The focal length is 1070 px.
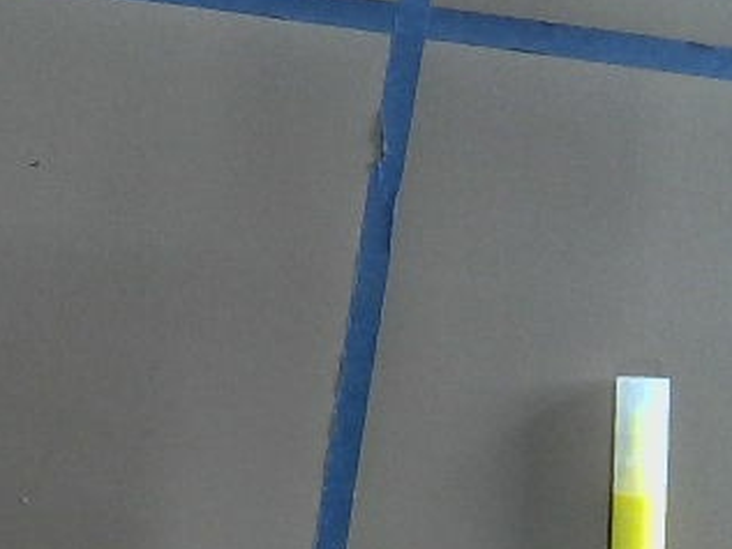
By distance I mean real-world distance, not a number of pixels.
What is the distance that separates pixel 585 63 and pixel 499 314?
8.2cm

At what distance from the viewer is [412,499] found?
336mm

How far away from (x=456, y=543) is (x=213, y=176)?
13.9 centimetres

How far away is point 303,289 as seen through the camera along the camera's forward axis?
1.103 feet

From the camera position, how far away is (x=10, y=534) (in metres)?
0.323

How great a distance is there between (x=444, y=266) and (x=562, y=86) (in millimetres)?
66

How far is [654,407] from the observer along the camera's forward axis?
339 millimetres

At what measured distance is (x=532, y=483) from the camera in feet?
1.114

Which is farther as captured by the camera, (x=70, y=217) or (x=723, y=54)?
(x=723, y=54)

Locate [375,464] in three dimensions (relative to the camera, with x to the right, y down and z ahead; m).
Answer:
(0.003, 0.060, 0.335)

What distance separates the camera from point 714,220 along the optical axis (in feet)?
1.146

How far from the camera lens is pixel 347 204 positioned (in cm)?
33.9

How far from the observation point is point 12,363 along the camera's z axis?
32.7 cm

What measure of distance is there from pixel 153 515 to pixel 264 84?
140 millimetres

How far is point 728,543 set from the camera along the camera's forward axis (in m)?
0.344

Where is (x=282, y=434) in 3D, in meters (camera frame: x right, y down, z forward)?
(-0.026, 0.050, 0.333)

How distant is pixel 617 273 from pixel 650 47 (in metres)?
0.070

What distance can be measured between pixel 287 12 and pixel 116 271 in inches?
3.80

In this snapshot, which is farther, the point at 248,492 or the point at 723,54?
the point at 723,54

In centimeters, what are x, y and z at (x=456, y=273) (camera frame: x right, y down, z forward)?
(2.8, 0.0, 34.1)
